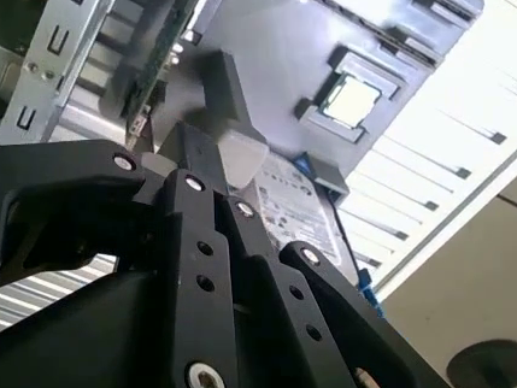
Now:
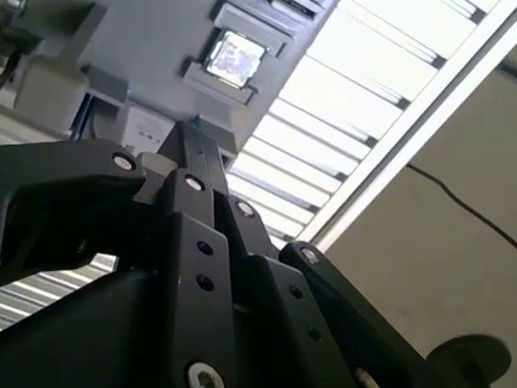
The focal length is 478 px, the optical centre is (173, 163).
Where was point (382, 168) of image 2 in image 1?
[473, 198]
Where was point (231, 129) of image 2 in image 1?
[337, 165]
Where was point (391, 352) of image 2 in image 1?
on the gripper
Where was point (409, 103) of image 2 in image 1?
[504, 137]
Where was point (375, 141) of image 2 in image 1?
[468, 173]
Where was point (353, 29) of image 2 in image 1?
[460, 72]
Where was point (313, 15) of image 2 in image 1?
[434, 62]
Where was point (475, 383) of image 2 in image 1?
[498, 387]
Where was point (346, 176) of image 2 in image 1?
[436, 205]
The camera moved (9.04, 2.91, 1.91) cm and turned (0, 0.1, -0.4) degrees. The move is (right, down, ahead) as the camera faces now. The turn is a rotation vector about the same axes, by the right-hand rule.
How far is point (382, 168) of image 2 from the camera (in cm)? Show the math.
Match in image 1: (473, 198)
Lens distortion: small
Without the rotation = (473, 198) rotated by (0, -0.1, 0.4) degrees = (472, 200)
Shift in x = 472 - 382 = 90 px
Pixels from centre = 472 - 173 = 299 px
Depth = (focal length * move right - pixels from centre * move ahead) / shift = (478 * 9.04 - 299 * 1.91) / 90 = (4321.12 - 571.09) / 90 = 3750.03 / 90 = 41.7 cm
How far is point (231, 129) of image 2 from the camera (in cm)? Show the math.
Match in image 1: (337, 165)
Lens distortion: small
Without the rotation = (337, 165) rotated by (0, -0.1, 0.4) degrees = (336, 166)
Shift in x = 336 - 231 = 105 px
Pixels from centre = 336 - 173 = 163 px
Depth = (focal length * move right - pixels from centre * move ahead) / shift = (478 * 9.04 - 163 * 1.91) / 105 = (4321.12 - 311.33) / 105 = 4009.79 / 105 = 38.2 cm
